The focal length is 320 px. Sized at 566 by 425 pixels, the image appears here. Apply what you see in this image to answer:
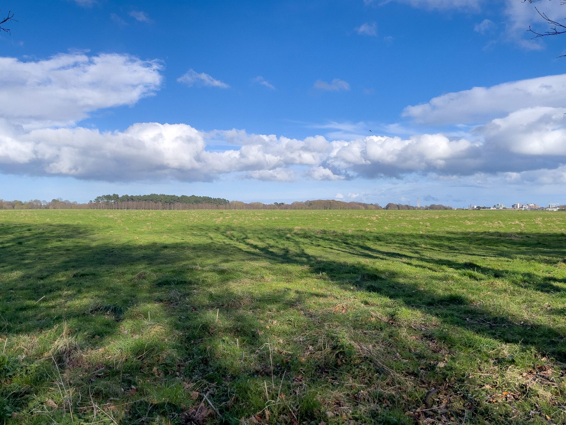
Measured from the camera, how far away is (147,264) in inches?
666

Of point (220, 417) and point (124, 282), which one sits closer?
point (220, 417)

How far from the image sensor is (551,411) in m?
4.60

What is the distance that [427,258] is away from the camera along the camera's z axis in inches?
723

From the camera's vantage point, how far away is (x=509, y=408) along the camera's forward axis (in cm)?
472

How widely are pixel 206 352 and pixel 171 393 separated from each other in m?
1.38

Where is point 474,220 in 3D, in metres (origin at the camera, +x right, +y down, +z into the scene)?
(33.53, 1.47, 56.29)

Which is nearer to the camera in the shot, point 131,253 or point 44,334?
point 44,334

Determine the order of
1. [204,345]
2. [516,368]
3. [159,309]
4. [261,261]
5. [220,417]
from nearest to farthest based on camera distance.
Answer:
[220,417]
[516,368]
[204,345]
[159,309]
[261,261]

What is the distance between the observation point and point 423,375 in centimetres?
560

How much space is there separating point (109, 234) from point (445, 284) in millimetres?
32887

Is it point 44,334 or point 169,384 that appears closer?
point 169,384

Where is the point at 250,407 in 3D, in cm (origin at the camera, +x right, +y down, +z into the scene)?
(-49, 300, 494)

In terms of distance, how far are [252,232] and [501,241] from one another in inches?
973

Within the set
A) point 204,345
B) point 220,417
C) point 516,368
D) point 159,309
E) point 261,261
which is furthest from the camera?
point 261,261

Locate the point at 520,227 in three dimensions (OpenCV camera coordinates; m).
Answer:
(30.93, 1.99, 41.97)

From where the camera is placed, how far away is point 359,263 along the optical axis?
52.2 ft

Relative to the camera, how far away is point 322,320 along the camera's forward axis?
793cm

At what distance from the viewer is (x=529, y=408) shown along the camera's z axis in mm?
4699

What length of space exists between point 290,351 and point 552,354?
4925 millimetres

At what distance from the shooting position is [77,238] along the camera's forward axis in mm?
29765

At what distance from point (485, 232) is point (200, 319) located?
37.8 metres

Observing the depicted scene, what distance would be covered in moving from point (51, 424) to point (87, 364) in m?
1.61
